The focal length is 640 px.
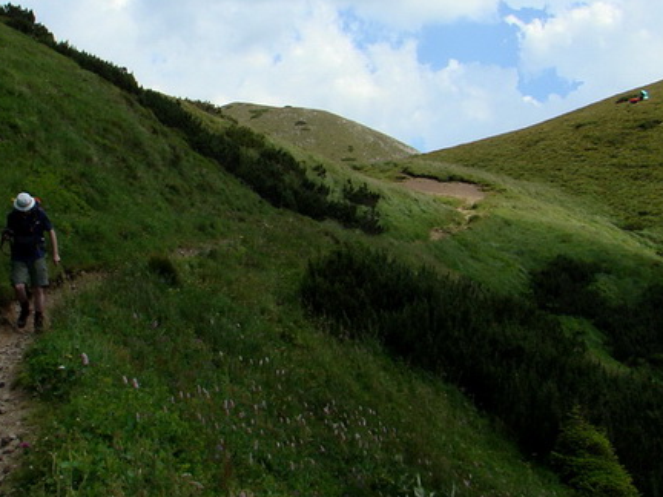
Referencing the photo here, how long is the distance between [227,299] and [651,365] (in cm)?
2322

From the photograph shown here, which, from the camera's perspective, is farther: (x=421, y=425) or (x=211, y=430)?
(x=421, y=425)

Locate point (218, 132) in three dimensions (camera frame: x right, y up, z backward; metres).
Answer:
(-6.79, 6.84, -36.71)

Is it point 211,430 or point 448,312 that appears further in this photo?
point 448,312

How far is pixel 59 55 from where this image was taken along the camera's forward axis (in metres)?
30.3

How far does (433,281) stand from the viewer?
816 inches

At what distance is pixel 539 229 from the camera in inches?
1740

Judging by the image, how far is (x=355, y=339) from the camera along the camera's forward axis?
15.2 m

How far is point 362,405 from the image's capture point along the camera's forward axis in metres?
11.2

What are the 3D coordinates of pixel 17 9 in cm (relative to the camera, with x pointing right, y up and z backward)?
(-1772, 1355, -3293)

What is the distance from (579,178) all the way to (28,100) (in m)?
58.2

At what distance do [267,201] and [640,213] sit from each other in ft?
135

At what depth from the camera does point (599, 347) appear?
31.3 meters

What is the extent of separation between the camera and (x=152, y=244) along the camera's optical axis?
18410mm

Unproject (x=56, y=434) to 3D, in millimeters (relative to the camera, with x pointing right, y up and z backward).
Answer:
(-3105, -2104, -6735)

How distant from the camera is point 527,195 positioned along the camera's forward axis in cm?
5675

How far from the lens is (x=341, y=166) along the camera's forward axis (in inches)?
1864

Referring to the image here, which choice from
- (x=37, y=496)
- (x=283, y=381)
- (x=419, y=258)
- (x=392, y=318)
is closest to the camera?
(x=37, y=496)

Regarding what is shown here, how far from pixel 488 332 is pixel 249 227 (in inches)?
407

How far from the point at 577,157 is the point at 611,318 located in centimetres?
4330

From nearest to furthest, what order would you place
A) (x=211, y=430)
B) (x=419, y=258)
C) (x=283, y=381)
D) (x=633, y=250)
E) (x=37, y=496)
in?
(x=37, y=496) → (x=211, y=430) → (x=283, y=381) → (x=419, y=258) → (x=633, y=250)

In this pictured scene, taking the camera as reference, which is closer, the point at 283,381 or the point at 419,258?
the point at 283,381

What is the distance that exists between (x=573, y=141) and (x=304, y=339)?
7128cm
